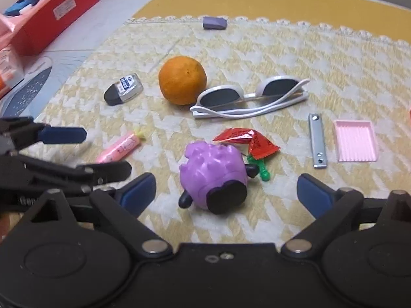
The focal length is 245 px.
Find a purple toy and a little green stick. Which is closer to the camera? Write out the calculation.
Purple toy: pixel (211, 177), depth ≈ 17.1 cm
Little green stick: pixel (263, 169), depth ≈ 20.9 cm
Compare the depths: 17.1 < 20.9
Answer: purple toy
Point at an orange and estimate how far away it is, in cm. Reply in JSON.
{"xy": [182, 84], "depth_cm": 24.5}
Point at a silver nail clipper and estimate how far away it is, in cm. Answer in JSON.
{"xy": [317, 139], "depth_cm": 22.2}
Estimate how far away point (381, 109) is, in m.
0.241
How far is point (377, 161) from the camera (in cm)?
20.3
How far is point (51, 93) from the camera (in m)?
0.348
